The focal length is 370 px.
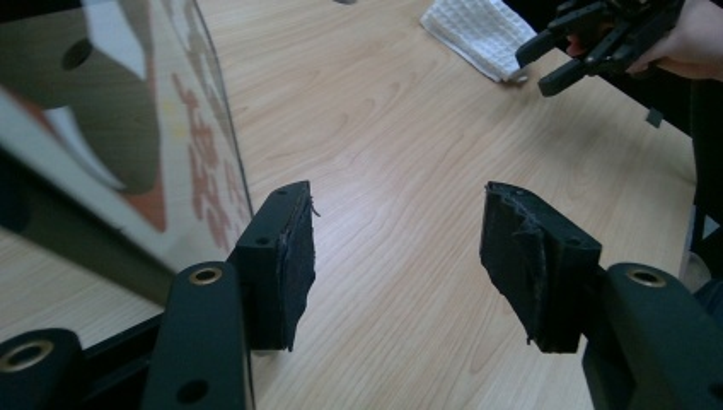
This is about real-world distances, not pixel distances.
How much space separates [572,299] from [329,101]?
33.0 cm

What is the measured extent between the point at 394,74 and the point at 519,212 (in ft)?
1.221

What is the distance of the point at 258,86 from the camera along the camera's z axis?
0.356 metres

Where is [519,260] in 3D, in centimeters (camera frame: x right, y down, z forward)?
(3.7, 1.3, 8.6)

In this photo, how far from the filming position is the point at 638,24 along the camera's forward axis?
362mm

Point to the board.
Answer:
(128,128)

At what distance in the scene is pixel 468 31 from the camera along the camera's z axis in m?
0.485

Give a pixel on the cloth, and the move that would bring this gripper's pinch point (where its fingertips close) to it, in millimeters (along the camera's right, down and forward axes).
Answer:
(476, 33), offset (142, -228, 372)

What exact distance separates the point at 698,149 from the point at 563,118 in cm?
17.0

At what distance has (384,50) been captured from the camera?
450mm

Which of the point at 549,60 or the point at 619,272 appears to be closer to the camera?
the point at 619,272

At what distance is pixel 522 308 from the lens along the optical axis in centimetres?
8.5

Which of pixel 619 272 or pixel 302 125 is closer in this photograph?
pixel 619 272

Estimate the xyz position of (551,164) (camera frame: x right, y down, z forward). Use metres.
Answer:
(0.214, -0.045, 0.414)

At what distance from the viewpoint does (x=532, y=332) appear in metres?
0.080

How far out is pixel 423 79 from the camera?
1.440ft

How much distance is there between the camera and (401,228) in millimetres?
309

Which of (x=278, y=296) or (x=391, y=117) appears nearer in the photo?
(x=278, y=296)
